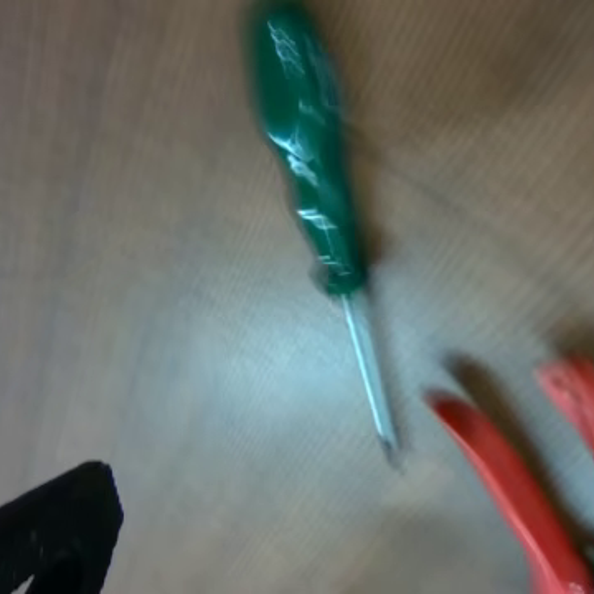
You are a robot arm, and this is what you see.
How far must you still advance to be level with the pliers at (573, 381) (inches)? 1.6 in
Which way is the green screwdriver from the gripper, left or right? left
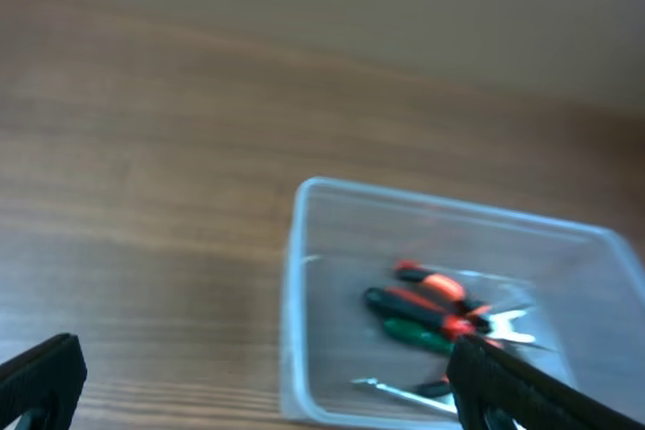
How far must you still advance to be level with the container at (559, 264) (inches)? 10.6 in
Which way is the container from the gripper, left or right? right
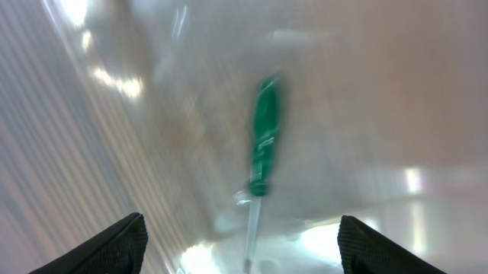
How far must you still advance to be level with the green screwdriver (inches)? 3.5 in
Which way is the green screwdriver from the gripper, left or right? right
